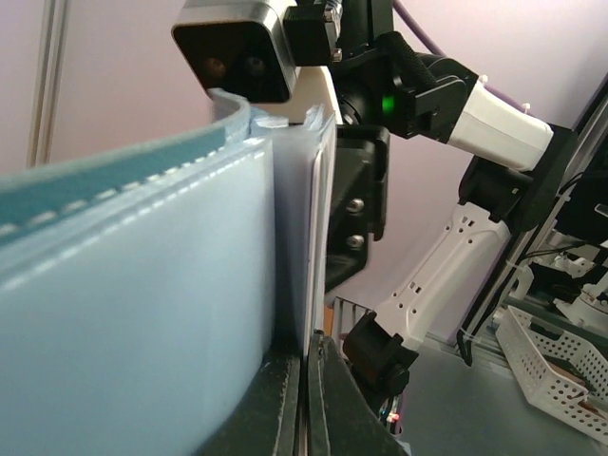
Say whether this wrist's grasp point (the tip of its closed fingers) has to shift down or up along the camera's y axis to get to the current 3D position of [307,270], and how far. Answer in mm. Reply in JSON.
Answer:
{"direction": "up", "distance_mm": 24}

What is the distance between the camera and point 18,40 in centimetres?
67.3

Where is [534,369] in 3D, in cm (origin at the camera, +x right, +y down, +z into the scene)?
(45.9, 28.3, 72.4)

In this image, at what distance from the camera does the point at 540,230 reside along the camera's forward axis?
696 mm

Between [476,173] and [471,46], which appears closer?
[476,173]

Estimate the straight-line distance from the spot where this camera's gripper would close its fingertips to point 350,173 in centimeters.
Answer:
8.8

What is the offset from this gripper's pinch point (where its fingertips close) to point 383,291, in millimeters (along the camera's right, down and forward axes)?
(180, 110, 718)

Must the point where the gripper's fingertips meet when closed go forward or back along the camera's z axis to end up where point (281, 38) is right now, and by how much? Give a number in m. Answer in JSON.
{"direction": "forward", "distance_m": 0.048}

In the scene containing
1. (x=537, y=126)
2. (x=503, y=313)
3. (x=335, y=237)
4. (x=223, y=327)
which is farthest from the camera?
(x=503, y=313)

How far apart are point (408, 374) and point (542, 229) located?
0.43 meters

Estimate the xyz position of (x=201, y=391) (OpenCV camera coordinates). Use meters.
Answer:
(-0.017, 0.028, 0.062)

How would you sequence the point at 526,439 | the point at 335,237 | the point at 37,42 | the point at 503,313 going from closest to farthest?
the point at 335,237 < the point at 526,439 < the point at 37,42 < the point at 503,313

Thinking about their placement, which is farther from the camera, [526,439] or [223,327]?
[526,439]

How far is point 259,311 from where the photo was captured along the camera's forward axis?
0.08m

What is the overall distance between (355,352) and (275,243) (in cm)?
43.6

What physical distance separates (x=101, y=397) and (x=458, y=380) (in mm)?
778

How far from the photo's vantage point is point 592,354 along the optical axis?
33.35 inches

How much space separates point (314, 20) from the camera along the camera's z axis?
0.14 metres

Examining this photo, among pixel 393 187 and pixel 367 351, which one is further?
pixel 393 187

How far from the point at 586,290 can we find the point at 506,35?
96.3cm

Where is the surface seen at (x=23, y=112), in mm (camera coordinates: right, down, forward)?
(-560, -227, 743)

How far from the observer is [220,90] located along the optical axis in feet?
0.53

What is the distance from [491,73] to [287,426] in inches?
29.36

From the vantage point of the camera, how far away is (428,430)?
0.55 m

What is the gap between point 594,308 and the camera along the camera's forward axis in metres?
1.17

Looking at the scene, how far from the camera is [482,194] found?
451mm

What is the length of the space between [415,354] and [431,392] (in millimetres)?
230
